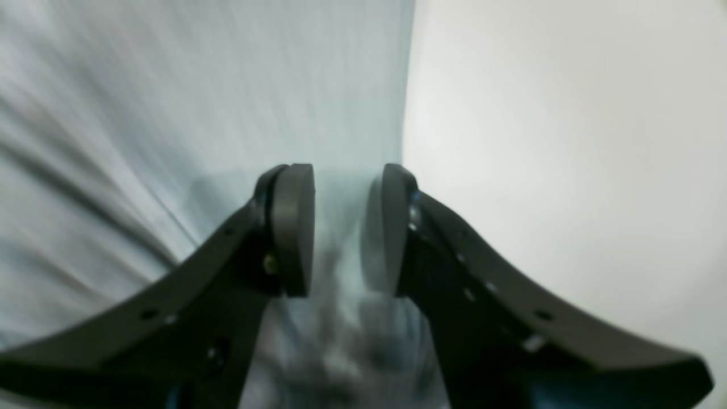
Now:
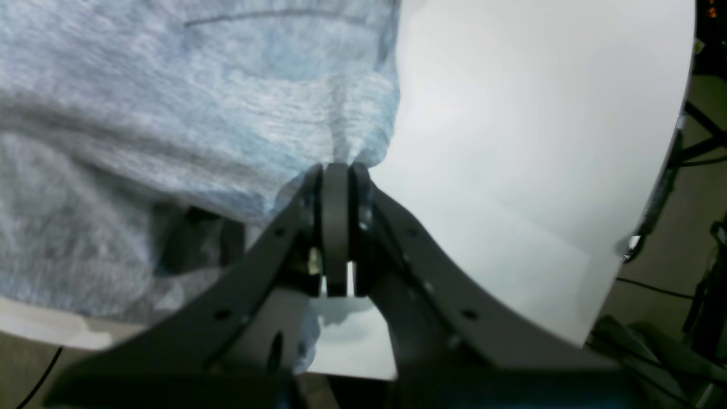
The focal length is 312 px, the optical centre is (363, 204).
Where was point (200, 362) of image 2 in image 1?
on the gripper
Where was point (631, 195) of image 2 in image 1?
out of view
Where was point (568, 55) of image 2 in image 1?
[699, 276]
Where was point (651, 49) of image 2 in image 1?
out of view
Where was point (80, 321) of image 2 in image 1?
out of view
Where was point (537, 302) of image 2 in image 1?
out of view
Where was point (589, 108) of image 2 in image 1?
out of view
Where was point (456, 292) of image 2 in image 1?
on the gripper
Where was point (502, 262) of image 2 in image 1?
out of view
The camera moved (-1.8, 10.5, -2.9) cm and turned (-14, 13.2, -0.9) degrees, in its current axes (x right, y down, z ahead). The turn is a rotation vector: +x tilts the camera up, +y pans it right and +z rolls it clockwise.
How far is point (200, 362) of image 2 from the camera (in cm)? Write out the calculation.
In image 1: it moves with the camera, so can't triangulate
Depth ≈ 4.7 cm
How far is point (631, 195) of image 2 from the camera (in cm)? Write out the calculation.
In image 1: out of view, so can't triangulate
Depth ≈ 29.6 cm
